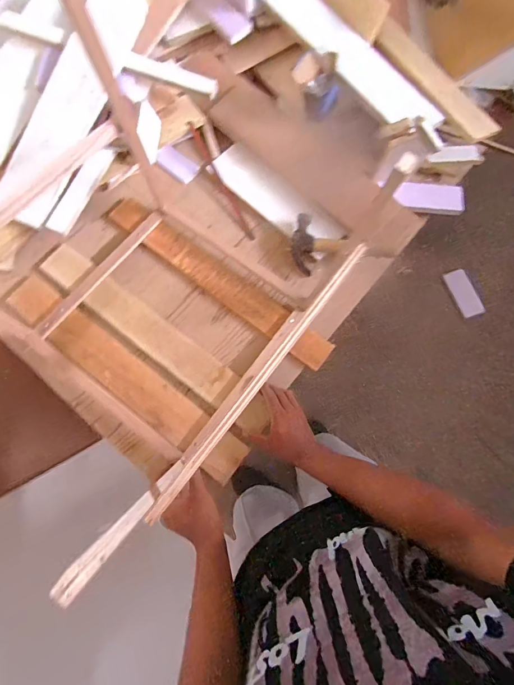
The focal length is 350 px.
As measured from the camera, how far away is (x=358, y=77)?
2.466 feet

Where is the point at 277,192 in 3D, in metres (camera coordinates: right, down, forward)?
(0.046, -0.334, 0.772)

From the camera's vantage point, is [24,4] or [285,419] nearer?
[285,419]

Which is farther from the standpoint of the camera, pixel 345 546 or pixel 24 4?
pixel 24 4

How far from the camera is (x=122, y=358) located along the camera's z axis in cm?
67.4

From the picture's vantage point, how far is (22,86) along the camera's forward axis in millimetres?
733

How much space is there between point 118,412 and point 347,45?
888mm

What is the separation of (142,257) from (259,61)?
532 mm

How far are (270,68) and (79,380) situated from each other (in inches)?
31.64

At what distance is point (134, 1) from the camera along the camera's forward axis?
69.3cm

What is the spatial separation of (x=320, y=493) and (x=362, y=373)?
0.225 metres

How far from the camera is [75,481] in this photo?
40.09 inches

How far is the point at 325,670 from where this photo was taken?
278mm

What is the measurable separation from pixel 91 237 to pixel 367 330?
1.958 ft

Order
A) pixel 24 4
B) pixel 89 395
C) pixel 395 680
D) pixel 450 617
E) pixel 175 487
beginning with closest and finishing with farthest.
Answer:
pixel 395 680 < pixel 450 617 < pixel 175 487 < pixel 89 395 < pixel 24 4

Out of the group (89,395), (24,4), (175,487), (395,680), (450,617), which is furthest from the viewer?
(24,4)

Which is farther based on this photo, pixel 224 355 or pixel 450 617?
pixel 224 355

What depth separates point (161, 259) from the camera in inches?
29.01

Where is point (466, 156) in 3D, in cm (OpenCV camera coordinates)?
(46.9, -41.7, 77.7)

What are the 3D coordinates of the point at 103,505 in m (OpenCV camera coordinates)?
(-0.462, 0.491, 1.044)

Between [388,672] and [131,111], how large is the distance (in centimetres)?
89.8

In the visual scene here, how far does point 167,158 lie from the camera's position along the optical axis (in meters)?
0.801

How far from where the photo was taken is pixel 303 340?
69.8 cm
